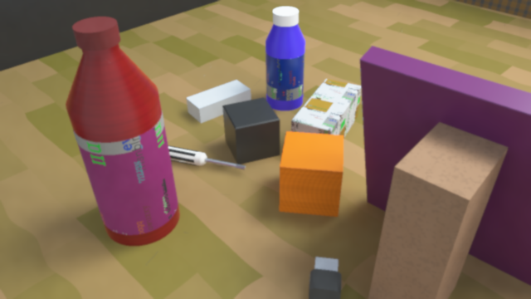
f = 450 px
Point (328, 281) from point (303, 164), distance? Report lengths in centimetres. ~10.6 centimetres
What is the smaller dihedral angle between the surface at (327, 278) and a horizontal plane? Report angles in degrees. ~0°
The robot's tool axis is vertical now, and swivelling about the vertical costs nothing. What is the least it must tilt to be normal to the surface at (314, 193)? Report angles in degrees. ~90°
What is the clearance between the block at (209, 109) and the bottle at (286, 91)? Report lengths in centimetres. ~2.0 centimetres
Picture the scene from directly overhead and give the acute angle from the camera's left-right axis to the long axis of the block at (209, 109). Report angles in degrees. ~37°
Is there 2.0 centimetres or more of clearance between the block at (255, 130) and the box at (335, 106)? No
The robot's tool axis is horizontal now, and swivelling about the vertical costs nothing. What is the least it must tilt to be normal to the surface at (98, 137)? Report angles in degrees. ~0°
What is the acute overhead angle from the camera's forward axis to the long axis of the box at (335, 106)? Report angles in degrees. ~28°
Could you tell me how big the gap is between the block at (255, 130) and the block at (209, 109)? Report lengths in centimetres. ~5.1 centimetres
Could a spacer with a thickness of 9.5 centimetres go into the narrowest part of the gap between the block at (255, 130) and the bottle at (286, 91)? No
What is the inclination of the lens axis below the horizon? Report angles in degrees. ~37°
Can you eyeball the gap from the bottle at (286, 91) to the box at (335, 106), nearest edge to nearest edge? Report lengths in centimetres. ~2.9 centimetres
